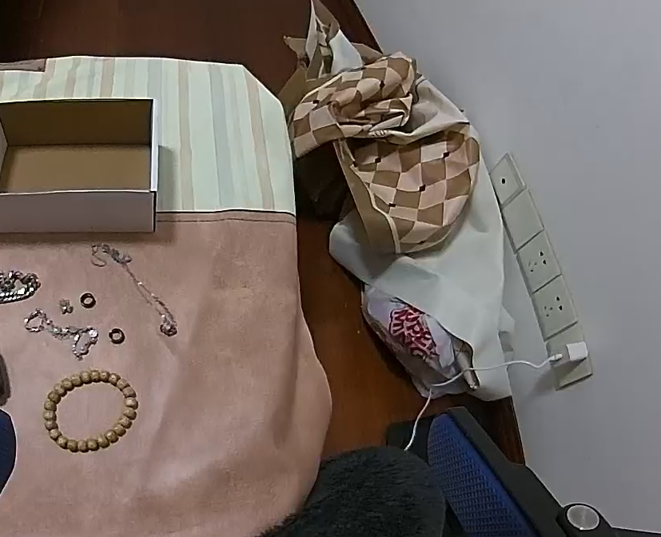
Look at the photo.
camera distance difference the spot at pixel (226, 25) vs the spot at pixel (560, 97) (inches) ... 22.5
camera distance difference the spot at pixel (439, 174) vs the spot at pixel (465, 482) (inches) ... 32.2
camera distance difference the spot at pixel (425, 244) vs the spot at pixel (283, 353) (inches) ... 17.6
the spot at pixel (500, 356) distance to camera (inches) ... 33.2
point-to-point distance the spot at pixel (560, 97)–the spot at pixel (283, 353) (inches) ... 26.9
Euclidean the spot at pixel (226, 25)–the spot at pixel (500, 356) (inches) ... 47.0
